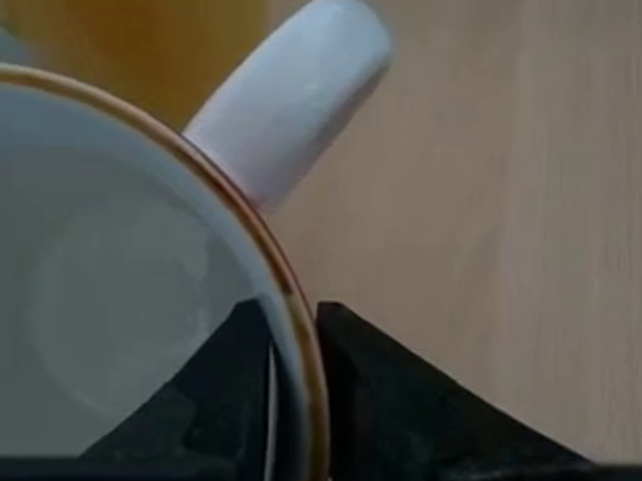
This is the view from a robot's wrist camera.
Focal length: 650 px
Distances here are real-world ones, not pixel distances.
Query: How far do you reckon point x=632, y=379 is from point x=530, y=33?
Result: Around 11.6 centimetres
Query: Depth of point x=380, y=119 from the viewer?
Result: Around 21.8 centimetres
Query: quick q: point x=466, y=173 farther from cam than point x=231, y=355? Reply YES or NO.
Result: YES
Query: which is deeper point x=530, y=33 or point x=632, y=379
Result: Point x=530, y=33
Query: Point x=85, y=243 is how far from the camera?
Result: Around 13.0 centimetres
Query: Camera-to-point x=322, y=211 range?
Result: Around 20.6 centimetres
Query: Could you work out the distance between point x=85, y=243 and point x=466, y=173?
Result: Around 12.4 centimetres
